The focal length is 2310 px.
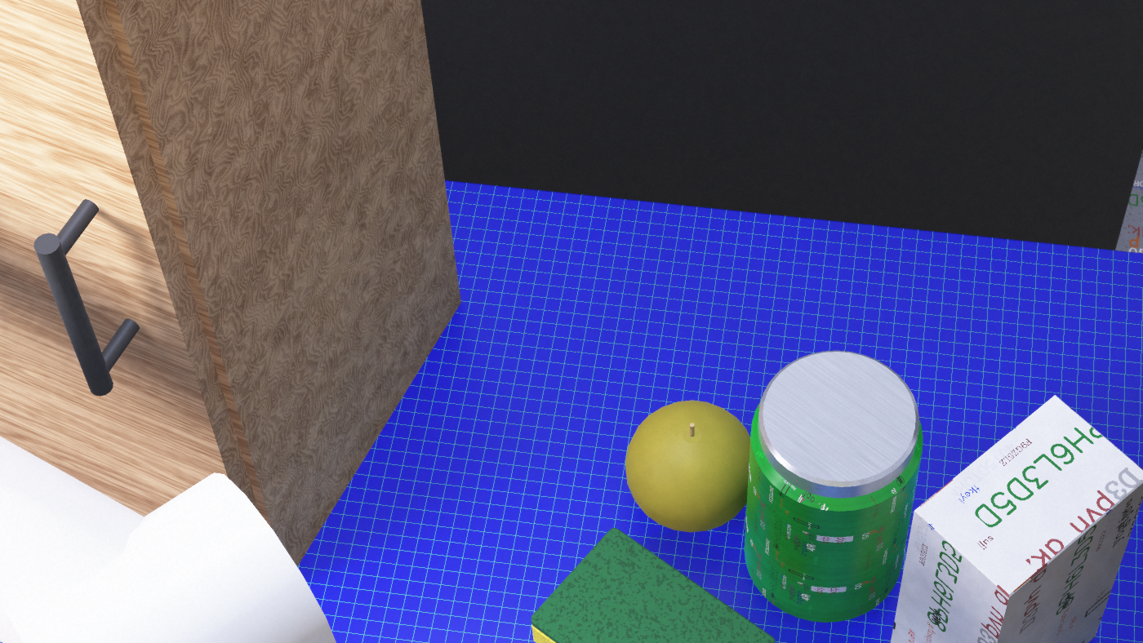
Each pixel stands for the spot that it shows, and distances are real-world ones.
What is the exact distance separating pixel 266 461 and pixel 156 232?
22.3 centimetres

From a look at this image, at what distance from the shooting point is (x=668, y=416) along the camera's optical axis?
1243 millimetres

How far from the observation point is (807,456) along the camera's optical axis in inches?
44.40

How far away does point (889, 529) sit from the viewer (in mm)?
1168

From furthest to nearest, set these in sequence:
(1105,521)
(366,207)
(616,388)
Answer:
1. (616,388)
2. (366,207)
3. (1105,521)

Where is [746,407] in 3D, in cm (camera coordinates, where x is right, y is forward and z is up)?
(10.0, 131.8, -4.9)

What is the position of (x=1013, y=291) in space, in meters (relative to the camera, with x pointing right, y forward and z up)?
(0.260, 1.356, 0.018)

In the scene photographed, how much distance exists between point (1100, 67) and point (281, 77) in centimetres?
88.4

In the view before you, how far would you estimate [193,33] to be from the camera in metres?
0.939

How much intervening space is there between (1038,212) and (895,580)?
0.723 metres

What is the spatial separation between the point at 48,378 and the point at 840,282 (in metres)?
0.472

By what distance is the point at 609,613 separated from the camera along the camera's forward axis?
1.219m

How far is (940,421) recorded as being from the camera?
130.8 centimetres

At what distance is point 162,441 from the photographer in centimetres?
115.1

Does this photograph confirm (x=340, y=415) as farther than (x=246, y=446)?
Yes

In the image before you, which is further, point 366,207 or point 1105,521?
point 366,207

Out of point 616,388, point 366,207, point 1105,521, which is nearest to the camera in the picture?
point 1105,521

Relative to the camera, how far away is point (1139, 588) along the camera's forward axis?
1.245m

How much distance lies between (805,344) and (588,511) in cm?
16.6

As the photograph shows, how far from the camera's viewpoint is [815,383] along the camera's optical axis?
115.1 centimetres

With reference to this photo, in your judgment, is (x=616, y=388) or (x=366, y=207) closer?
(x=366, y=207)

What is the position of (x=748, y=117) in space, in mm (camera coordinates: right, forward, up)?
(142, 1848, 164)

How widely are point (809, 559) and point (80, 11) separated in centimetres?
50.0
